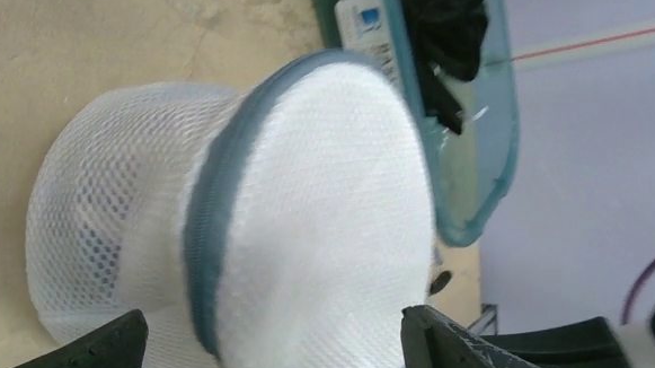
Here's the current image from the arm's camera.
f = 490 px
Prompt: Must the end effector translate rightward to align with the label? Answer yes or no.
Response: Yes

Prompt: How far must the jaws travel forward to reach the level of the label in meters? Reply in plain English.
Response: The remaining forward travel before the fingers are even with the label is 0.288 m.

